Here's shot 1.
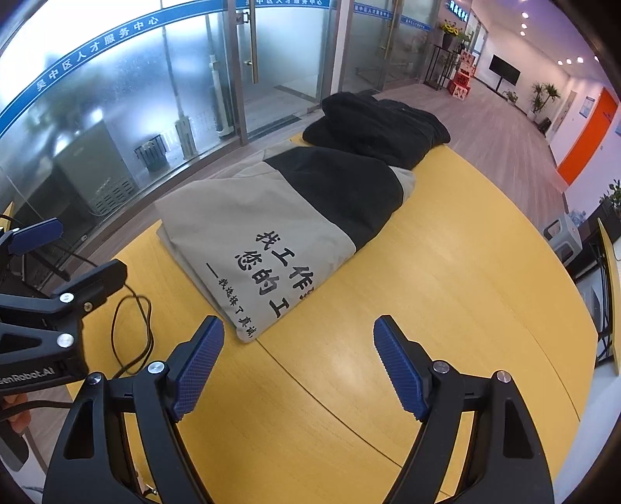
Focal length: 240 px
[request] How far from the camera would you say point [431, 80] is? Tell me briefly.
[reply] Roughly 278 cm.
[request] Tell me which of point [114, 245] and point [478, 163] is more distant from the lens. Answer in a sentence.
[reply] Point [478, 163] is the more distant one.
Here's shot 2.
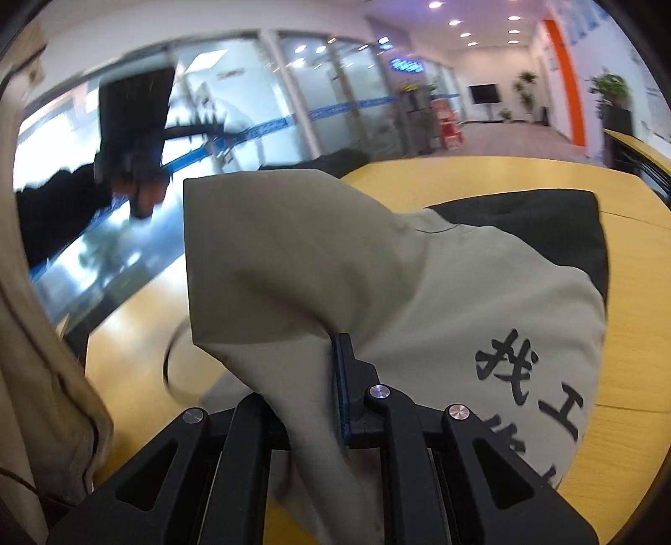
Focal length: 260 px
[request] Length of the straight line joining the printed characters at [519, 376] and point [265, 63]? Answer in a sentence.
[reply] The distance is about 296 cm.
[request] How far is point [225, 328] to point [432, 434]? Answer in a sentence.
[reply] They're about 8 cm apart.
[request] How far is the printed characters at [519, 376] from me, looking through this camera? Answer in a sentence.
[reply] It's roughly 12 cm from the lens.
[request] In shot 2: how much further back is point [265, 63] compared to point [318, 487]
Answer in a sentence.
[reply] It's 184 cm farther away.
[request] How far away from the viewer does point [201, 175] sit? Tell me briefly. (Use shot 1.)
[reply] Approximately 138 cm.
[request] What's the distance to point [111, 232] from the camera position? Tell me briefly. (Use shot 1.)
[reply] About 112 cm from the camera.
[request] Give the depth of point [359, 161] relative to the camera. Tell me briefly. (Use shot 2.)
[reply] Roughly 101 cm.
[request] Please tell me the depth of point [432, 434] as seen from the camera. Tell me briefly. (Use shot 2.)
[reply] Approximately 6 cm.
